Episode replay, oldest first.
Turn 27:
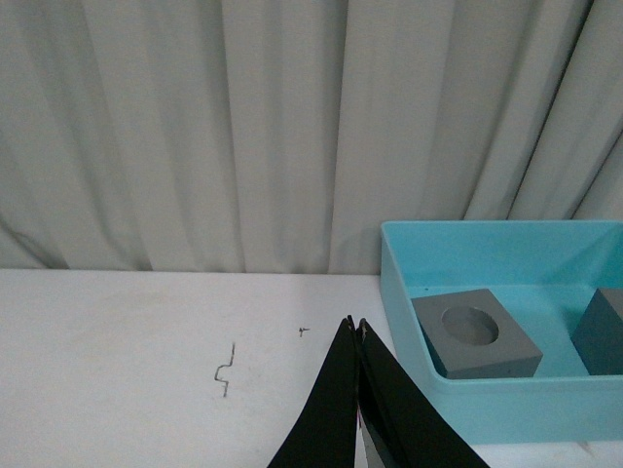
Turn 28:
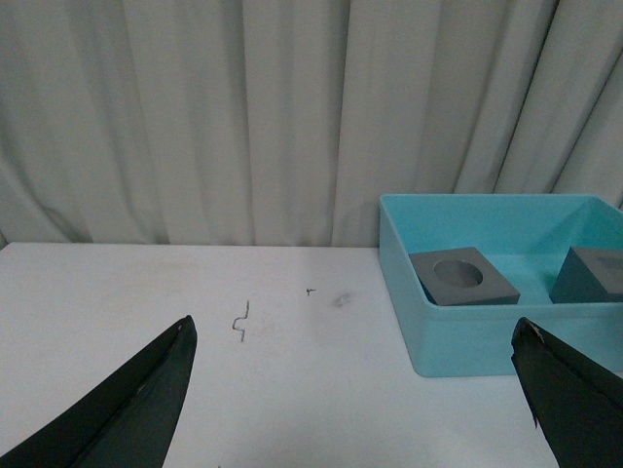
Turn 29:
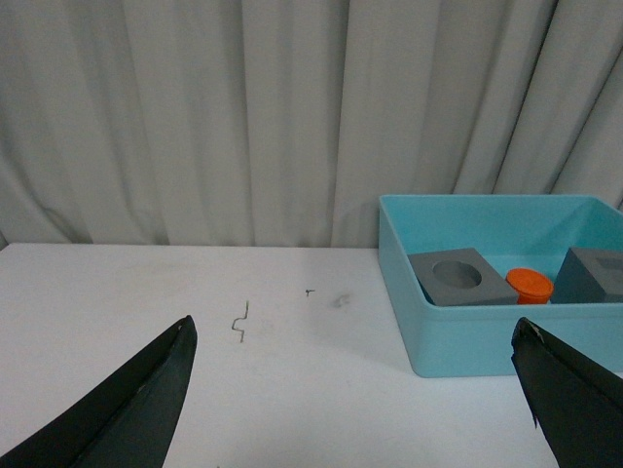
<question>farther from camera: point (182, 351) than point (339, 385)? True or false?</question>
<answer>False</answer>
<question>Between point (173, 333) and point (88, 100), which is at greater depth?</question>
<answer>Point (88, 100)</answer>
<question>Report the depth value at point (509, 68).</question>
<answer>0.450 m</answer>
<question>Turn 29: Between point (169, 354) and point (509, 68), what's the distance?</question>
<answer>0.504 m</answer>
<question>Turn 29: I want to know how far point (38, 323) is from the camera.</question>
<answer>0.458 m</answer>
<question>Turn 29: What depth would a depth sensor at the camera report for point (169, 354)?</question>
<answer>0.084 m</answer>
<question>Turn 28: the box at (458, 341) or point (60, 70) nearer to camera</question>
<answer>The box at (458, 341)</answer>
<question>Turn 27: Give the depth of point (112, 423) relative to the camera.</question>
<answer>0.361 m</answer>
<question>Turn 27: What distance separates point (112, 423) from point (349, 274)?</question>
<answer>0.331 m</answer>
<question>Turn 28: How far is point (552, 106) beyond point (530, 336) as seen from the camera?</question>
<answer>0.380 m</answer>
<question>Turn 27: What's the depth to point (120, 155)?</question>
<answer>0.428 m</answer>
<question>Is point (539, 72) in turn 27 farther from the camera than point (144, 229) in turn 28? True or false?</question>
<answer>False</answer>
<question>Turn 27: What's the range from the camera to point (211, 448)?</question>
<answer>0.342 m</answer>
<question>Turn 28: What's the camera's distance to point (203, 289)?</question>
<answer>0.513 m</answer>
